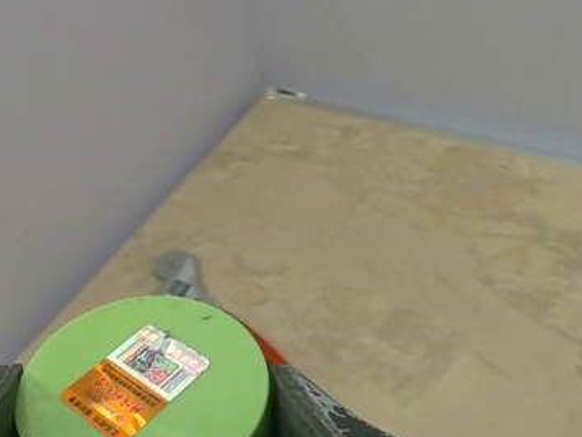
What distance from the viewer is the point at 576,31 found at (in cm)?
66.0

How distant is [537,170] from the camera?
748 millimetres

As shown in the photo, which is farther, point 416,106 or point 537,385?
point 416,106

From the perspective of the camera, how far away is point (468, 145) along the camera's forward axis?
31.31 inches

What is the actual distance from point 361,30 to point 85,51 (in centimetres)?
30.6

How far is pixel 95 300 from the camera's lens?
2.565ft

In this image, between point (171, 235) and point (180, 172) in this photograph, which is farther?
point (180, 172)

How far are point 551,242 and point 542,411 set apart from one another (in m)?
0.168

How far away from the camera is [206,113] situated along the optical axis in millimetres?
906

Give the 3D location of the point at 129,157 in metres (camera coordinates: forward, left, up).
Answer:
(0.825, 0.194, 0.073)

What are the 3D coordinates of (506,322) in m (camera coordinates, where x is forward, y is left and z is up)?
(0.642, -0.176, -0.086)

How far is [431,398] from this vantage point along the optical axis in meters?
0.612

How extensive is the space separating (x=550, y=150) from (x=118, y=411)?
702mm

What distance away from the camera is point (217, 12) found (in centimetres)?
87.2

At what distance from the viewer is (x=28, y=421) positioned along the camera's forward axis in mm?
123

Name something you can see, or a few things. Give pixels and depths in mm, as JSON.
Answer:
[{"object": "green cap", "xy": [144, 398], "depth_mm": 128}]

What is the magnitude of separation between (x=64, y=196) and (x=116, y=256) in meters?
0.100

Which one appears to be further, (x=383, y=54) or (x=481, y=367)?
(x=383, y=54)
